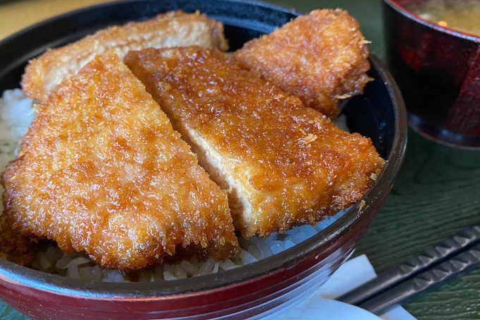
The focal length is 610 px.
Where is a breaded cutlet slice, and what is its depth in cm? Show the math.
Position in the image: (258, 140)
Edges: (131, 51), (351, 204)
Size in the image = √((351 - 131)² + (204 - 51)²) = 268 px
Actual size ≈ 7.8 cm
Depth = focal length · actual size / size in the image = 610 · 7.8 / 268 = 17.8 cm
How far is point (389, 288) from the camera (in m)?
0.19
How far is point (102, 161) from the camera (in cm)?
17.7
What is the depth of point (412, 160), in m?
0.24
